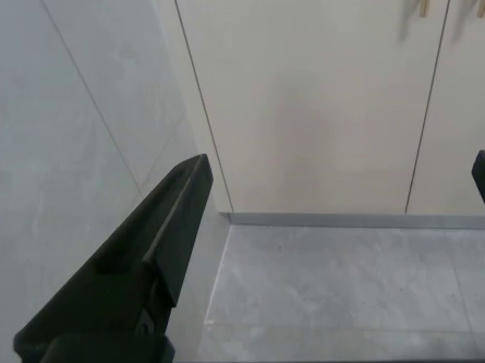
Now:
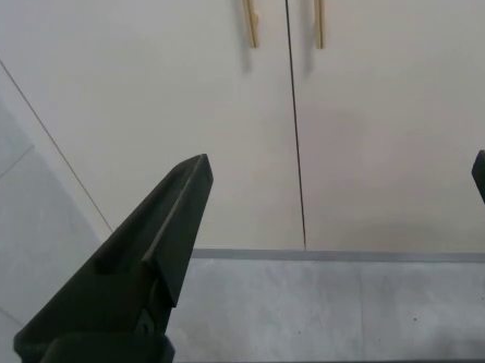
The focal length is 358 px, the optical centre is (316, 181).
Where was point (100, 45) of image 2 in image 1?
[279, 15]
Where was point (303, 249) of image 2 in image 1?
[403, 210]
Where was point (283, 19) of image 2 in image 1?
out of view
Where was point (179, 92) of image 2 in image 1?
[336, 58]
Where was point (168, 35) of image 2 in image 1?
[343, 6]
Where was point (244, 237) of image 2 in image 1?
[352, 199]
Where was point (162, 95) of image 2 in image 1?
[320, 62]
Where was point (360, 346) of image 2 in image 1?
[459, 296]
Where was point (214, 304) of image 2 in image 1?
[317, 264]
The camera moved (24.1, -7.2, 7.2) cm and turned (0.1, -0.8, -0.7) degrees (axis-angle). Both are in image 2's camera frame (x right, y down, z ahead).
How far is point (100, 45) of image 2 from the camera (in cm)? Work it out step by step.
Match in image 1: (279, 15)
Lens distortion: small
With the camera's turn undone = (279, 15) rotated by (-0.1, 0.8, 0.7) degrees = (286, 16)
Parallax in x = 286 - 100 = 186 px
Pixels from centre = 286 - 316 = -30 px
Depth = (focal length × move right - pixels from centre × move ahead) / parallax = (358 × 24.1 - (-30) × 7.2) / 186 = (8627.8 - (-216)) / 186 = 8843.8 / 186 = 47.5 cm
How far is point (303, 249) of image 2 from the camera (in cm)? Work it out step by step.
Match in image 1: (403, 210)
Lens distortion: small
With the camera's turn undone = (403, 210) rotated by (-0.1, 0.8, 0.7) degrees = (408, 212)
Parallax in x = 408 - 303 = 105 px
Pixels from centre = 408 - 316 = 92 px
Depth = (focal length × move right - pixels from centre × move ahead) / parallax = (358 × 24.1 - 92 × 7.2) / 105 = (8627.8 - 662.4) / 105 = 7965.4 / 105 = 75.9 cm
